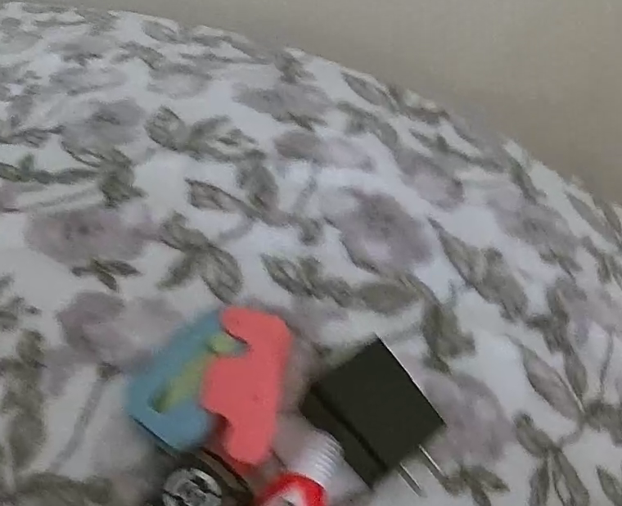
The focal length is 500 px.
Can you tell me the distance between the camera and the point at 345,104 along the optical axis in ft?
1.266

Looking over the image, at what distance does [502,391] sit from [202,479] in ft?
0.516

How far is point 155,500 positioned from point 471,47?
41.6 centimetres

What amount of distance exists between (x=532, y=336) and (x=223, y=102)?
0.262 metres

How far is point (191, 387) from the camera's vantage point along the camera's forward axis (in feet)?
0.630

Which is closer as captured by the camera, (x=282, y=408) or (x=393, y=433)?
(x=393, y=433)

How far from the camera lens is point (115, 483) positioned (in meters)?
0.173

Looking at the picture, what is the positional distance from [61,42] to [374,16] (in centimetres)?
28.5

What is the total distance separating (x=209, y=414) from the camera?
0.184 m

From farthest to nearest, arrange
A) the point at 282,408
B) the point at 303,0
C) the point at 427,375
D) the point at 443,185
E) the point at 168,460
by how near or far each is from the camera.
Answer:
the point at 303,0, the point at 443,185, the point at 427,375, the point at 282,408, the point at 168,460

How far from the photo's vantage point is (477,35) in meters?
0.393

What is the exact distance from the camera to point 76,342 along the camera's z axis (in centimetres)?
21.2

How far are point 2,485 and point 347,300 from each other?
18.4cm

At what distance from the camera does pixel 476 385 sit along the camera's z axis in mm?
235

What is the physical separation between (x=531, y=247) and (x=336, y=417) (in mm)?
203

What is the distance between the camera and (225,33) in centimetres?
44.9

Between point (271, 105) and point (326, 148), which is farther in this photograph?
point (271, 105)

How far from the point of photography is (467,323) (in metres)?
0.257

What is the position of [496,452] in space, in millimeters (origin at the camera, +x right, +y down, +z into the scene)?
(90, 89, 213)

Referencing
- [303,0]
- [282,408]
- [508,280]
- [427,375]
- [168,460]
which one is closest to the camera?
[168,460]

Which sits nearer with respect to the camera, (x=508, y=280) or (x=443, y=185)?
(x=508, y=280)

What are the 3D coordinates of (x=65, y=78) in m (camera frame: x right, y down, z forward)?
(-0.196, -0.159, 0.370)

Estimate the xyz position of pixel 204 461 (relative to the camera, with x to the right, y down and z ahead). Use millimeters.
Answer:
(-38, 73, 164)
